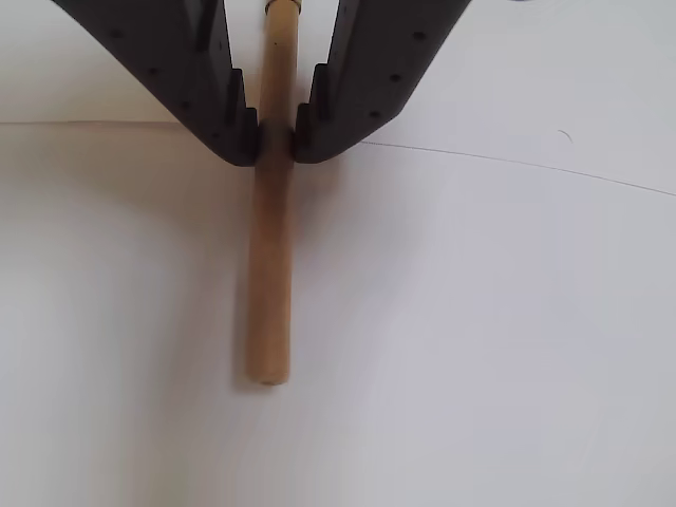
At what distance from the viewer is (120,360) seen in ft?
0.293

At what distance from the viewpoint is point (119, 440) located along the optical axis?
84mm

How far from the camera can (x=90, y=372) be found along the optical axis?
88mm

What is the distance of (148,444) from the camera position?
85 mm

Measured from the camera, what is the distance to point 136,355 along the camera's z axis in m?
0.090

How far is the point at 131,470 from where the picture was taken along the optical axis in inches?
3.26

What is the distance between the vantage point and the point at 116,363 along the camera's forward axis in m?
0.089

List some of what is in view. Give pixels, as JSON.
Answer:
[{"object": "pen", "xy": [270, 264]}]
